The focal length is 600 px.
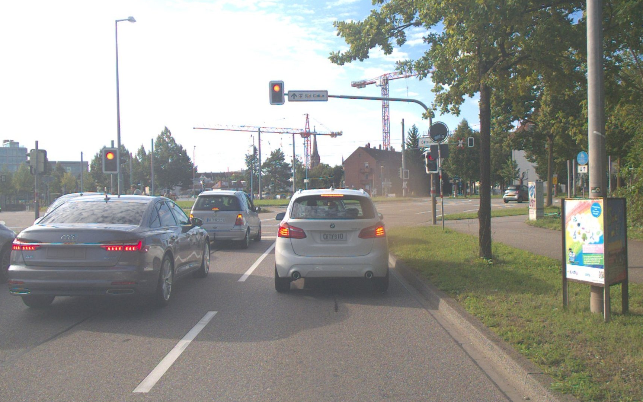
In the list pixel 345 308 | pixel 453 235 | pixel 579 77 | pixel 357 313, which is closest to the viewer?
pixel 357 313

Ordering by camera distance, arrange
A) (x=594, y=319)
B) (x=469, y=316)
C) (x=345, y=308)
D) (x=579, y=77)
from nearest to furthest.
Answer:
1. (x=594, y=319)
2. (x=469, y=316)
3. (x=345, y=308)
4. (x=579, y=77)

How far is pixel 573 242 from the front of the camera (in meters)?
6.66

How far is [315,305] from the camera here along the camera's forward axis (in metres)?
8.41

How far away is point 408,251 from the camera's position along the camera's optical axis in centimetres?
1359

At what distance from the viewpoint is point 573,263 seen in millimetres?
6696

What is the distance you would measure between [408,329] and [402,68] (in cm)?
532

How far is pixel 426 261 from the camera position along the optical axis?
448 inches

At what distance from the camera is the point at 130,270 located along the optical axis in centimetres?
725

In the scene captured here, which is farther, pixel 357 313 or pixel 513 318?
pixel 357 313

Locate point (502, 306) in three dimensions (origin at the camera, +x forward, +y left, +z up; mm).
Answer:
(7137, -2156, -1201)

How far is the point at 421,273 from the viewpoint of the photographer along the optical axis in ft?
33.4

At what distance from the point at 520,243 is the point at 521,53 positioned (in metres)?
6.10

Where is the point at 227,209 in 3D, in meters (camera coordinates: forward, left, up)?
(16.45, 2.56, -0.21)

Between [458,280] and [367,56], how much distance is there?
5466mm

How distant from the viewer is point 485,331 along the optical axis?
606 cm

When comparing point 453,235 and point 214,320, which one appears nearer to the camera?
point 214,320

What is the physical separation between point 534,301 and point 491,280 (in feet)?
5.74

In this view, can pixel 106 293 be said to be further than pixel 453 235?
No

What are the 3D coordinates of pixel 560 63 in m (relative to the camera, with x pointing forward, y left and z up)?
(11.51, -4.63, 2.54)

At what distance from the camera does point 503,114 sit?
35.5 meters

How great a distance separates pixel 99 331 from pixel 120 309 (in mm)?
389

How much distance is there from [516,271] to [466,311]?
3.28 meters
